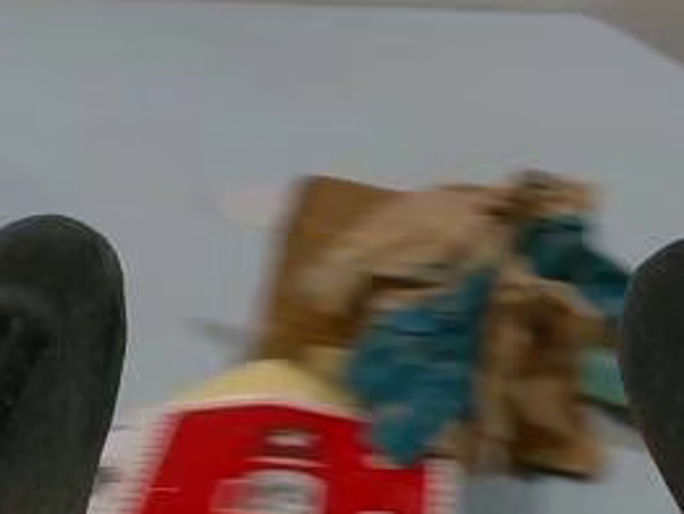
Input: What's the extra depth of point column 389, row 368 beyond point column 51, row 394?
Output: 0.22 metres.
Input: Length of the straight line joining point column 58, row 365 and point column 108, row 365?
Output: 0.02 metres.
Input: What's the depth to point column 504, row 6?
Output: 0.89 metres.
Input: Say the depth of point column 570, row 218.
Output: 0.33 metres.
Input: In this picture, how far from the camera is point column 58, row 365?
Output: 0.08 metres.
Input: What's the depth to point column 108, row 365?
Output: 0.10 metres.
